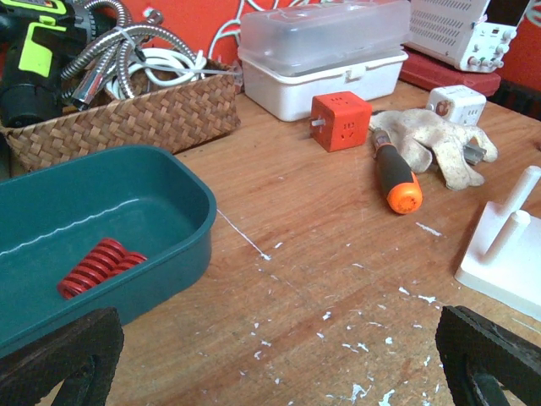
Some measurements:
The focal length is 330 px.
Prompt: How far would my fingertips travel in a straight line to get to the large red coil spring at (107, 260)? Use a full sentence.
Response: Right now, the large red coil spring at (107, 260) is 0.217 m from the gripper tips.

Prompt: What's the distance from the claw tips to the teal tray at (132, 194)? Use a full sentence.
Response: Right now, the teal tray at (132, 194) is 0.301 m from the gripper tips.

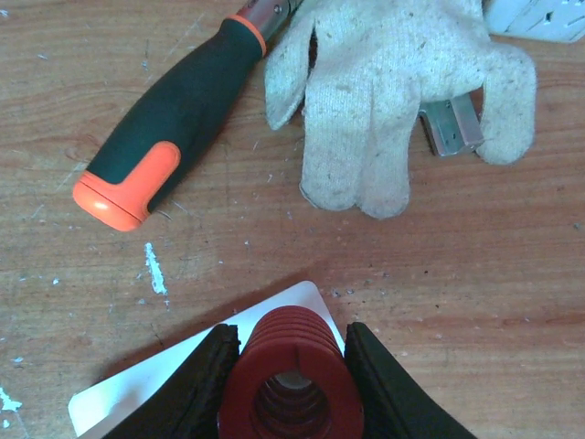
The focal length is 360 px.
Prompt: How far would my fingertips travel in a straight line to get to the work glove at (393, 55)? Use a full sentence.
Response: Right now, the work glove at (393, 55) is 0.124 m from the gripper tips.

